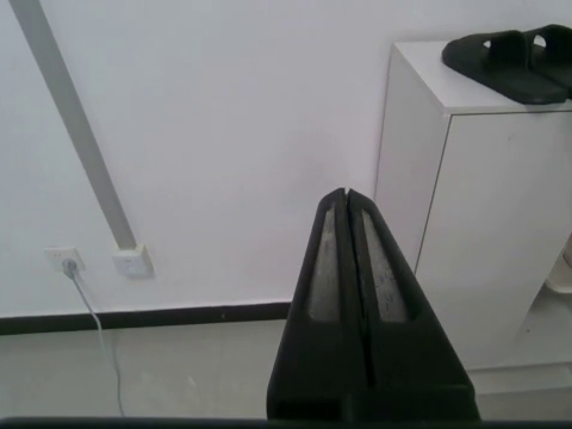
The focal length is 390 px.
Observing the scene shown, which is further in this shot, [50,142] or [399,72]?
[50,142]

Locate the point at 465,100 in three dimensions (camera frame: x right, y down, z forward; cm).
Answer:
(20.5, -13.0, 43.1)

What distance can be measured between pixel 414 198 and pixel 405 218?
0.060m

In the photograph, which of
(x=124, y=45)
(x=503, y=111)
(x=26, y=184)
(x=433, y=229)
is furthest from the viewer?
(x=26, y=184)

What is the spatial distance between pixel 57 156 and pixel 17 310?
49.3cm

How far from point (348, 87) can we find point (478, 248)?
1.151ft

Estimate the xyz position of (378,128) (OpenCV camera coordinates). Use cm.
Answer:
(17.4, -16.4, 72.8)

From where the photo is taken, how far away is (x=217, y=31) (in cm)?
62.8

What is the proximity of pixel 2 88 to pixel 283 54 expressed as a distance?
46.9cm

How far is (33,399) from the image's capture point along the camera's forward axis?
0.937 m

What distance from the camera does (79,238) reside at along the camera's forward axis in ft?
2.840

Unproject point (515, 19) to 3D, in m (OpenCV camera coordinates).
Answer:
(0.388, -0.331, 0.630)

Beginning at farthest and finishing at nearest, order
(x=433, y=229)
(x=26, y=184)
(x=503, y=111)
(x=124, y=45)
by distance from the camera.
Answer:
(x=26, y=184)
(x=124, y=45)
(x=433, y=229)
(x=503, y=111)

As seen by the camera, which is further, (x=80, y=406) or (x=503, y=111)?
(x=80, y=406)

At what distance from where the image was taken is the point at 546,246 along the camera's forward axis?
1.876ft

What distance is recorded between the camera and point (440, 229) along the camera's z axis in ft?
1.746

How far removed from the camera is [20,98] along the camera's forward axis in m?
0.685

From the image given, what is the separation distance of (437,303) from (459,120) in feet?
1.132

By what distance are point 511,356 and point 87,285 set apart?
3.270 feet

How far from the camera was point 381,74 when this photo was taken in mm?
671

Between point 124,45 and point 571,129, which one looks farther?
point 124,45

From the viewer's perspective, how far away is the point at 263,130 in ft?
2.388

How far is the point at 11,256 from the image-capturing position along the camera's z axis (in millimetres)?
894
